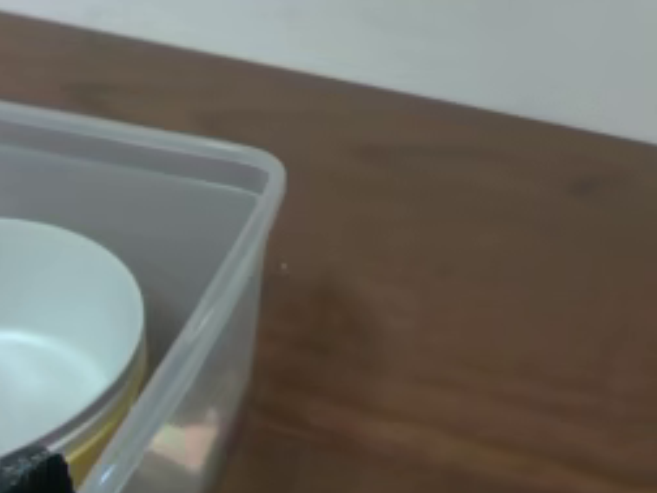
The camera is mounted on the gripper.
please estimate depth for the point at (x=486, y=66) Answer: 59.0 cm
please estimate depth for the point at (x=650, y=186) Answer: 53.0 cm
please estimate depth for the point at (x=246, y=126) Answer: 55.8 cm
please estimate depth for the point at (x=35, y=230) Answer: 32.0 cm
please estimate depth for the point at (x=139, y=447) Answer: 20.9 cm
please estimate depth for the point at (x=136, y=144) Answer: 31.9 cm
